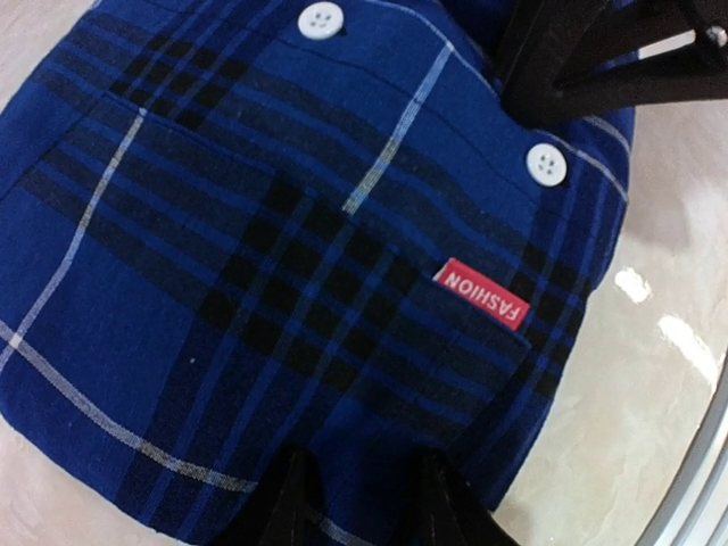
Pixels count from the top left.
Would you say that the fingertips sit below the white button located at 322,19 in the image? Yes.
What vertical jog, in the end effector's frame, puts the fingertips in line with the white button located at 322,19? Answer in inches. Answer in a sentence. In the gripper's frame, the vertical correction needed to align with the white button located at 322,19 is 4.3 in up.
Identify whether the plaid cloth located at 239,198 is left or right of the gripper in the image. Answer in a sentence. Measured against the claw, the plaid cloth located at 239,198 lies left.
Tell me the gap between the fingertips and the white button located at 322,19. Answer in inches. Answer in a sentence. The gap between the jaw tips and the white button located at 322,19 is about 4.7 in.
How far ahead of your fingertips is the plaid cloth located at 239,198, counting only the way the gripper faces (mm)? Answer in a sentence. To be level with the plaid cloth located at 239,198, the gripper must still advance 24 mm.
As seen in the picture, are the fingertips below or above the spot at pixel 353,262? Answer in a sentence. In the picture, the fingertips are below the spot at pixel 353,262.
